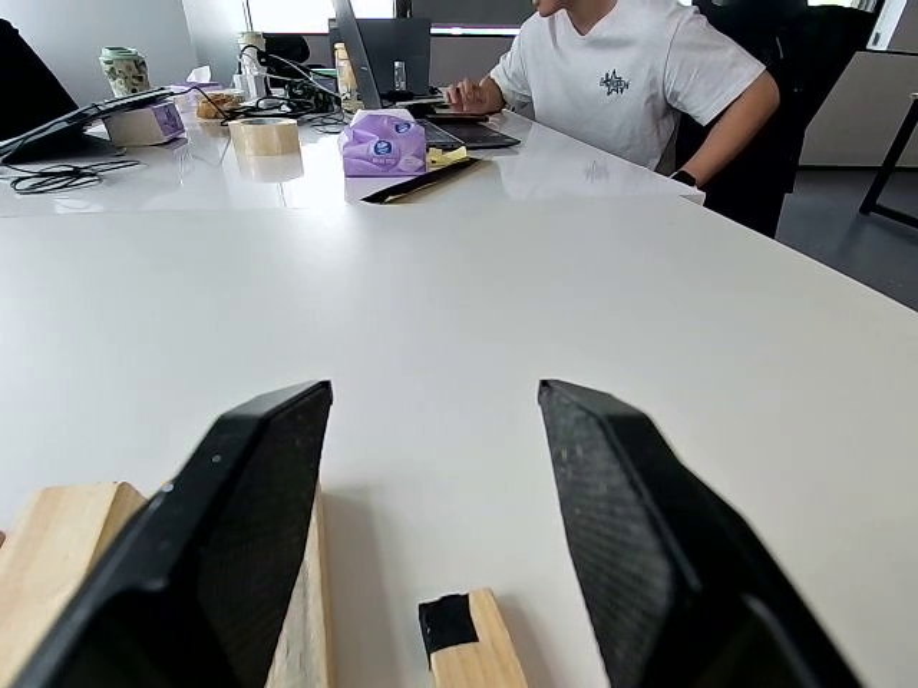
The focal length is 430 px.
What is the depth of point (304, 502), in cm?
8.7
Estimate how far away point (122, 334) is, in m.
0.275
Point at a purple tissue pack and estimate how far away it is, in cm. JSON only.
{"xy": [383, 144], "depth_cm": 58.0}
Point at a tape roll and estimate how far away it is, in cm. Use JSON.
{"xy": [263, 135], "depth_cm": 70.2}
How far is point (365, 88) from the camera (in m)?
0.784
